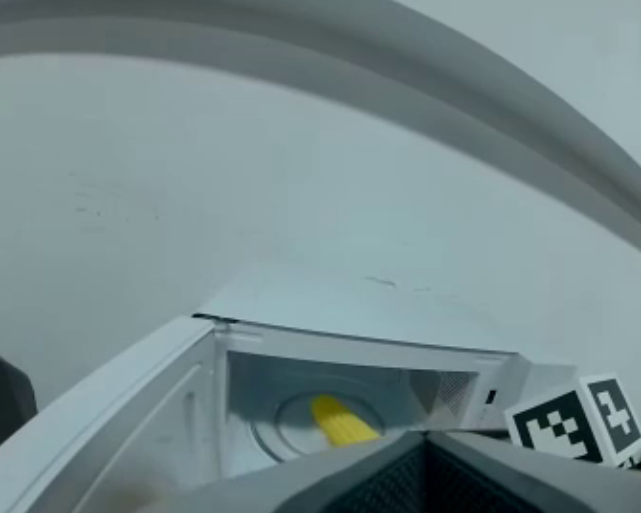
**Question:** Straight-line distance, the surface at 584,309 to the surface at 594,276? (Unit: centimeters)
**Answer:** 11.7

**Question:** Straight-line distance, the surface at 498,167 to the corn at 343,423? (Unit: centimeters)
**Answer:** 67.3

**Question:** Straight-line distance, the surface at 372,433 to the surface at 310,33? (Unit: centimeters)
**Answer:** 77.8

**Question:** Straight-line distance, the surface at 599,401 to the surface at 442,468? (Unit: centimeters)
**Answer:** 14.5

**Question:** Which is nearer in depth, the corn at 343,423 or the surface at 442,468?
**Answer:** surface at 442,468

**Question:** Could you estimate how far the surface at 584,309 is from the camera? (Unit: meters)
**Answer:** 0.667

